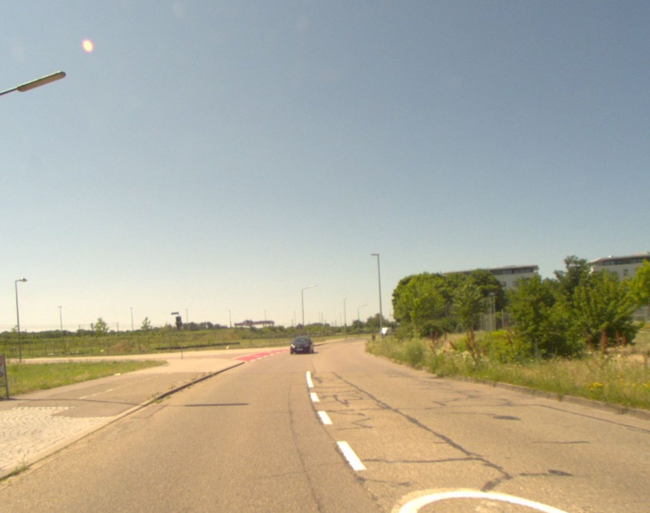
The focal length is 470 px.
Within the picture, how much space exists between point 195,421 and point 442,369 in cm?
1096

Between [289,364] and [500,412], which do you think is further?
[289,364]

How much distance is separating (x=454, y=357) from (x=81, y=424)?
15.3 metres

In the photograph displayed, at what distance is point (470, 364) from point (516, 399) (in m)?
3.52

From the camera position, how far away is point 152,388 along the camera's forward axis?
1406 centimetres

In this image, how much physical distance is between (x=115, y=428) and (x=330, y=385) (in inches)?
327

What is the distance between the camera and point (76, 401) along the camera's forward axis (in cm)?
1135

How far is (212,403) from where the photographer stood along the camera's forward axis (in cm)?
1126

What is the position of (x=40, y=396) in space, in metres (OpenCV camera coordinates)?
(-8.53, 4.10, 12.57)

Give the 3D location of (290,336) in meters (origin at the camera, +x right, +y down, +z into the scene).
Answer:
(-5.81, 12.90, 74.27)

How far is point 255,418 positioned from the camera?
928 cm

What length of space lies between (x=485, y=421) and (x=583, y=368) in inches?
267

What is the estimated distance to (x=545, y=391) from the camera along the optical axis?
37.2ft

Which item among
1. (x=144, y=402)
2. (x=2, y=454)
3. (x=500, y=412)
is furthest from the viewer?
(x=144, y=402)

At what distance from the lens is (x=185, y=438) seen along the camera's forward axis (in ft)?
24.0

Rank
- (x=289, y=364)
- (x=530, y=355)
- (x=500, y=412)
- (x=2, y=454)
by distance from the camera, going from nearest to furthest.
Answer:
(x=2, y=454) → (x=500, y=412) → (x=530, y=355) → (x=289, y=364)

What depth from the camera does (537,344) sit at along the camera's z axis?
627 inches

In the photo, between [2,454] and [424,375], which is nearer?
[2,454]

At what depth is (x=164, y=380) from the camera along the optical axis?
55.3ft

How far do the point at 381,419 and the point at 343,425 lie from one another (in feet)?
3.00

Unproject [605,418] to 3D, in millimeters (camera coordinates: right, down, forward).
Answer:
(5091, 3025, 9058)

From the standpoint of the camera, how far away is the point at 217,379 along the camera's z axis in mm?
17698

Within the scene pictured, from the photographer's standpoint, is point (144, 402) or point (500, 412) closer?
point (500, 412)
